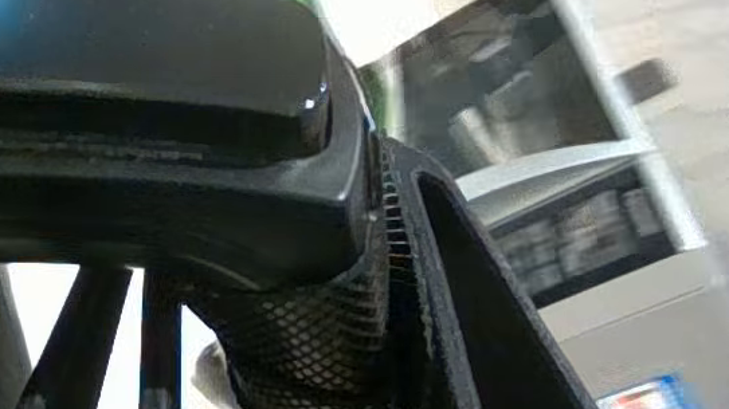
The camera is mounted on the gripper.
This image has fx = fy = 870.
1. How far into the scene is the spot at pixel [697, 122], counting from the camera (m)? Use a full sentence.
Seen from the camera, the spot at pixel [697, 122] lies at a depth of 1.225 m.
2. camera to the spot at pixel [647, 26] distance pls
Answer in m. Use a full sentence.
The estimated depth of the spot at pixel [647, 26] from the camera is 1.471 m.
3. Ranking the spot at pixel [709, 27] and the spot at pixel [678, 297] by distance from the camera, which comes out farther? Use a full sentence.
As for the spot at pixel [709, 27] and the spot at pixel [678, 297], the farther away is the spot at pixel [709, 27].
